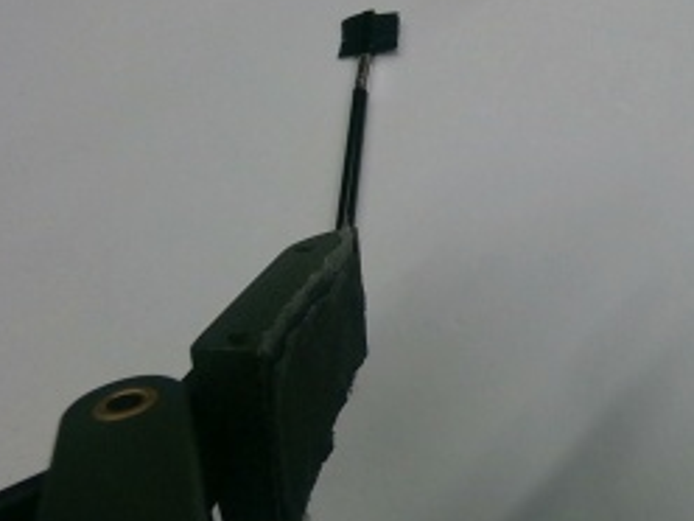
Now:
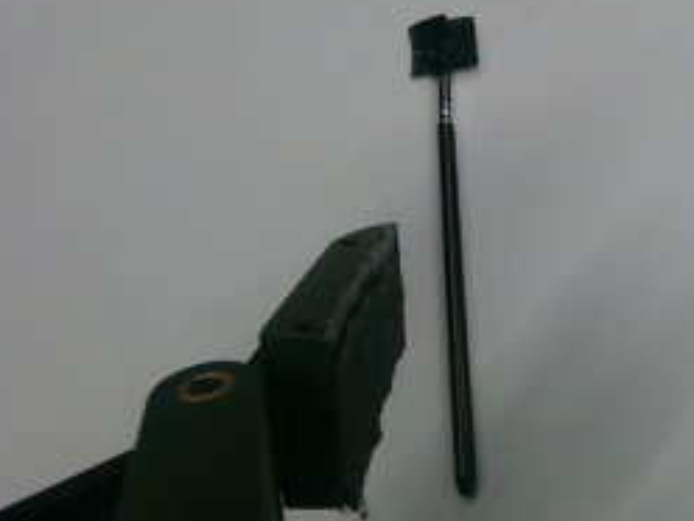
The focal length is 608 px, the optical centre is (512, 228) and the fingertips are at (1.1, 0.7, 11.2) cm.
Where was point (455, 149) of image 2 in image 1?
[367, 112]
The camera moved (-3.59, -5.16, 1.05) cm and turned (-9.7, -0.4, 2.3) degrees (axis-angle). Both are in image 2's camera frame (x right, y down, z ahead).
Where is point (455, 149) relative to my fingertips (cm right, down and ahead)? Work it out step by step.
In image 1: (367, 112)
Lens distortion: small
Corrected for the turn = (367, 112) rotated by (9.7, 0.4, -2.3) degrees = (358, 7)
Disparity in y = 7 - 149 = -142 px
Pixels from centre = 7 - 228 = -221 px
Depth = (focal length * move down - pixels from centre * move ahead) / disparity = (608 * (-5.16) - (-221) * 1.05) / (-142) = (-3137.28 - (-232.05)) / (-142) = -2905.23 / (-142) = 20.5 cm
Right of the camera = (x - centre x) * depth / focal length = (455 - 512) * 20.5 / 608 = -1.9 cm
Down from the camera = (y - centre y) * depth / focal length = (149 - 228) * 20.5 / 608 = -2.7 cm
Offset = (right, down, depth) - fingertips = (-1.9, -2.7, 20.5) - (1.1, 0.7, 11.2) = (-3.0, -3.4, 9.3) cm
Between the fingers? no
